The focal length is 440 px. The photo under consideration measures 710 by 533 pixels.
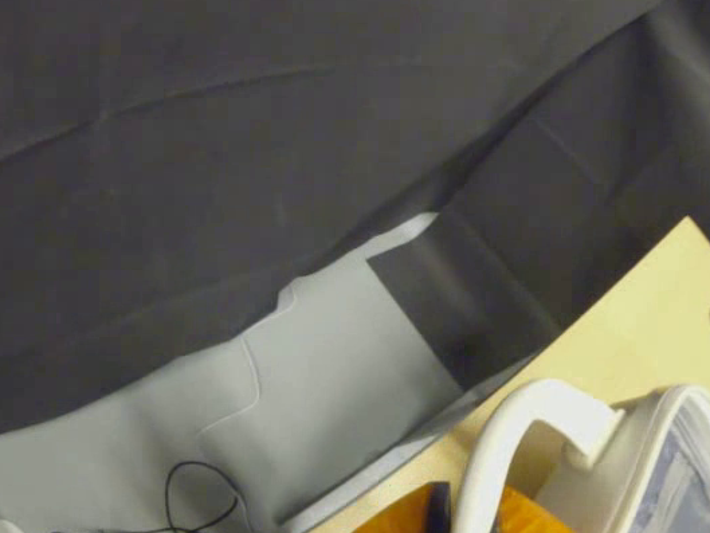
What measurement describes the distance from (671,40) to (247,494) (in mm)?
1575

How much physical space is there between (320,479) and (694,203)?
3.926ft

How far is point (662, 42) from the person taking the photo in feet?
2.02

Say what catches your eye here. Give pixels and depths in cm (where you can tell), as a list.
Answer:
- grey floor (277, 410): 112.5 cm
- light wooden table (665, 316)
- small white suitcase (665, 477)

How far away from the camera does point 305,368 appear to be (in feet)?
3.99

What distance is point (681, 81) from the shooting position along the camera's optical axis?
614 millimetres

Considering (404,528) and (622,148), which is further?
(622,148)

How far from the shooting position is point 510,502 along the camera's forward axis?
103 mm

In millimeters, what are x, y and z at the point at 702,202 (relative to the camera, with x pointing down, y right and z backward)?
(-174, 679, -647)

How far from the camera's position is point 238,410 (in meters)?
1.09

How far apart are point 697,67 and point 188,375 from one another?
1491 mm

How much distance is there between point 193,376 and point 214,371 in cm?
6.2

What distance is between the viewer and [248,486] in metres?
0.97

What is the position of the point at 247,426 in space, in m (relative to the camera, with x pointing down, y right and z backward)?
(0.474, -0.313, -1.075)

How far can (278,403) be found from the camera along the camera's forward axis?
113.7 cm

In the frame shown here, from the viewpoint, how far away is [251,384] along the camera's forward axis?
114.8 cm
